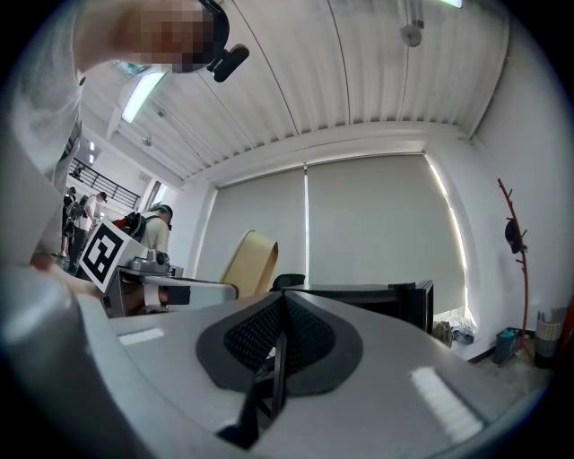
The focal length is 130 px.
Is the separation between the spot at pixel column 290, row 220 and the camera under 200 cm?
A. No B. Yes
B.
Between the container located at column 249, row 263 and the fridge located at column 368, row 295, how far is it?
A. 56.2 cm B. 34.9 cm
B.
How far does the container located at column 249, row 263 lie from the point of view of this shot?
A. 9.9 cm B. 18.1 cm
B.
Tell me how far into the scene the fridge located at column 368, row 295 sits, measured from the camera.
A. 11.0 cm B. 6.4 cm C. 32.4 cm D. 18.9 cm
C.
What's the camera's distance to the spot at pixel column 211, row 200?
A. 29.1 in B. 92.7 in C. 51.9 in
B.
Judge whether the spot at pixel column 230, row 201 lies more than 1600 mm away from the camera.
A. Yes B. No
A.
